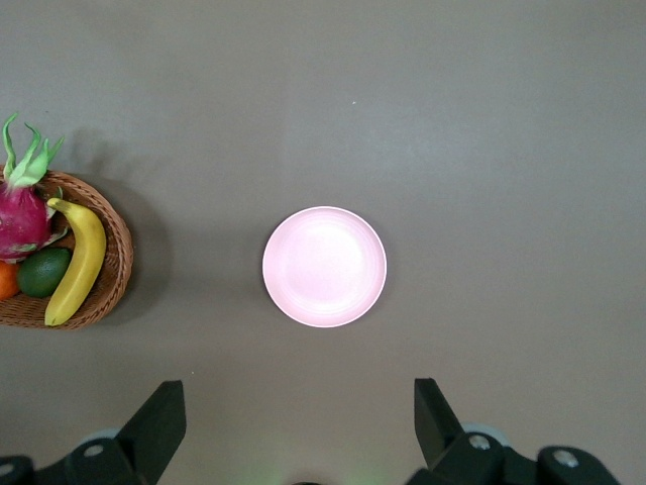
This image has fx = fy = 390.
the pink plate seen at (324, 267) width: 7.8 inches
